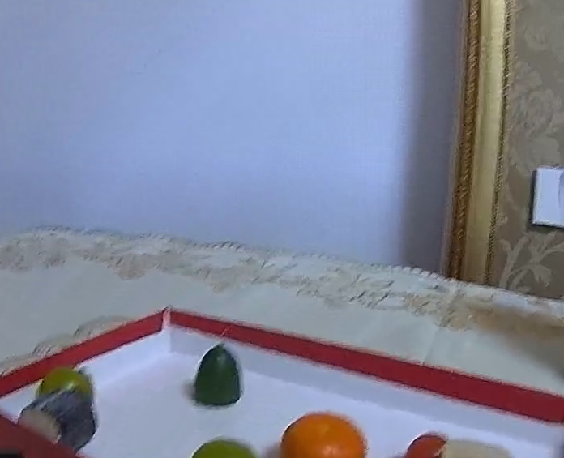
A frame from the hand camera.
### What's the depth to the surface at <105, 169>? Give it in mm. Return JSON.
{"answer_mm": 1167}

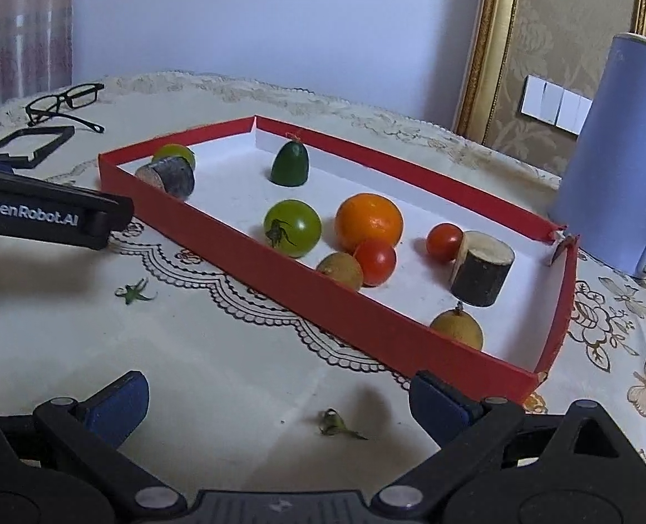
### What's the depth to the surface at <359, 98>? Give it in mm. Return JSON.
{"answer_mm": 986}

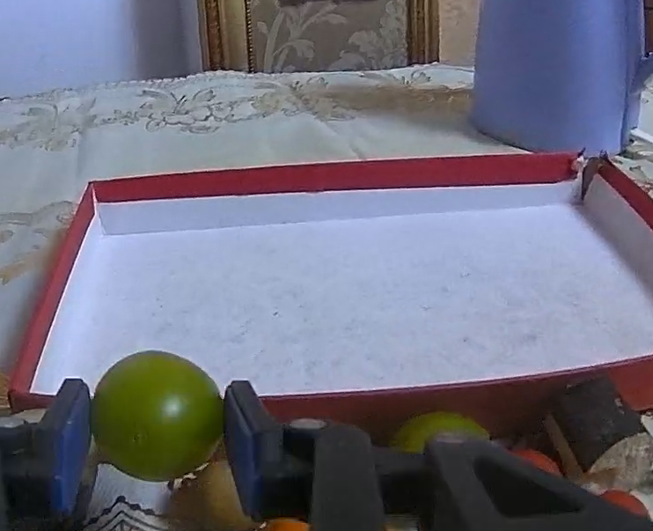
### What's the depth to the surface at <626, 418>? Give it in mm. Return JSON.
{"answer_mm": 206}

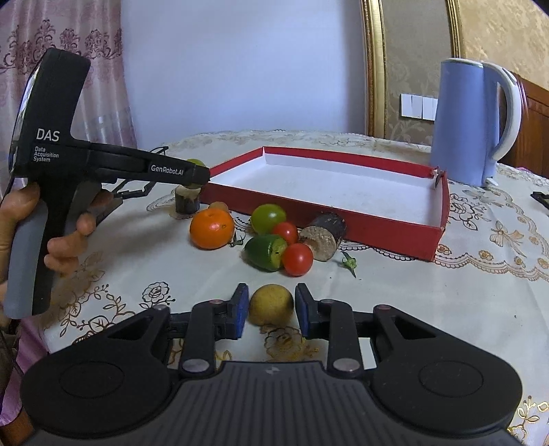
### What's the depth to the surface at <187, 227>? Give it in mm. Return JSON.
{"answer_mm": 294}

